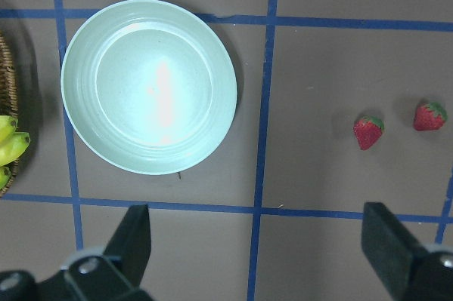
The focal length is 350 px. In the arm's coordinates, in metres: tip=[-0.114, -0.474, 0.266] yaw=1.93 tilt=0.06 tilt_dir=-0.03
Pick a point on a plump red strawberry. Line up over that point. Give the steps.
Plump red strawberry: at (369, 127)
Going straight down, the gripper lands at: (249, 99)
Offset right in the image ≈ 0.133 m
Offset up in the image ≈ -0.027 m
Image right, in the arm's axes = (cos(yaw), sin(yaw)) = (cos(1.93), sin(1.93)) = (-0.352, 0.936)
Image up, in the arm's axes = (-sin(yaw), cos(yaw)) = (-0.936, -0.352)
Move = offset right × image right + offset up × image up = 0.133 × (-0.352, 0.936) + (-0.027) × (-0.936, -0.352) = (-0.022, 0.134) m
Goal = tip + move = (-0.114, -0.474) + (-0.022, 0.134) = (-0.136, -0.340) m
Distance to move = √((-0.022)² + 0.134²) = 0.136 m
Already lined up (within 0.02 m)? 0.136 ≥ 0.02, so no
